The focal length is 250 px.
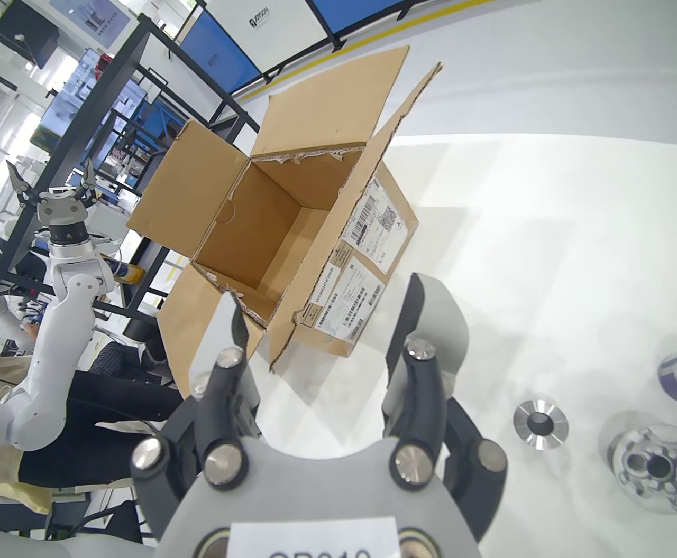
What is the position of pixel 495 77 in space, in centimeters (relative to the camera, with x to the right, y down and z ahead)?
(85.5, -103.7, 120.2)

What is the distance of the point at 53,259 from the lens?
43.2 cm

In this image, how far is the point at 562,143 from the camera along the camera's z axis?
0.297 metres

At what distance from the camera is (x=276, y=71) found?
10.772 ft

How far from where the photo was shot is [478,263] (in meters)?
0.317

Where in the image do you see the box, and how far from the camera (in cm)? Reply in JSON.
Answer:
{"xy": [276, 223], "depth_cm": 56.6}

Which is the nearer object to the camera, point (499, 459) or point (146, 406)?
point (499, 459)

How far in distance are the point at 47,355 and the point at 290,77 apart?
3.657 metres

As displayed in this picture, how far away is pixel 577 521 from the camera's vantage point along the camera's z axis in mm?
186

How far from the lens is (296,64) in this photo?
9.976ft

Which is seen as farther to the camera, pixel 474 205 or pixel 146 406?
pixel 146 406

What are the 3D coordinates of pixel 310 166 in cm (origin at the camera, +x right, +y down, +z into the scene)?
(-3.0, -17.8, 40.0)

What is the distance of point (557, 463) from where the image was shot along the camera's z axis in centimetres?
21.0

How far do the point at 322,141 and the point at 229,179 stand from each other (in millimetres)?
236

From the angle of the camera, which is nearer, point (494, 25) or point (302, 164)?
point (302, 164)

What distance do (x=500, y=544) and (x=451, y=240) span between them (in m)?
0.325

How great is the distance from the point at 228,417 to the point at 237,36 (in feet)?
13.661
